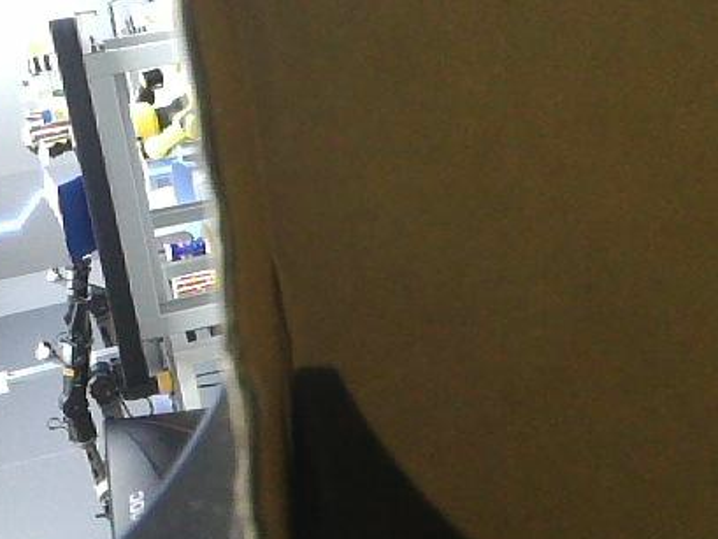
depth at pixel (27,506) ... 370.5 cm
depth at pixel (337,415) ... 10.2 cm
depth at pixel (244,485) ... 8.7 cm
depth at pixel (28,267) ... 488.5 cm
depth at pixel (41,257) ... 487.8 cm
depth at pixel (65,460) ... 392.7 cm
